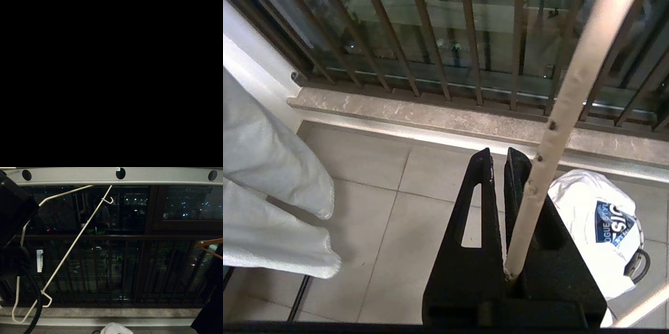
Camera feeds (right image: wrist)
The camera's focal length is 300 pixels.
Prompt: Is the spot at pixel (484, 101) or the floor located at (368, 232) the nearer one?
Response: The spot at pixel (484, 101)

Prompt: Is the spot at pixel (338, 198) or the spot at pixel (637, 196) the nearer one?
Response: The spot at pixel (637, 196)

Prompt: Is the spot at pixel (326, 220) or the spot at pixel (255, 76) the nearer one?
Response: The spot at pixel (255, 76)

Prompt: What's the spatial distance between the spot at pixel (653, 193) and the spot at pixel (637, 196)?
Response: Roughly 0.07 m

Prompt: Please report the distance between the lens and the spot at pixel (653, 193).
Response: Roughly 1.24 m

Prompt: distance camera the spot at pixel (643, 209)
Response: Roughly 1.23 m

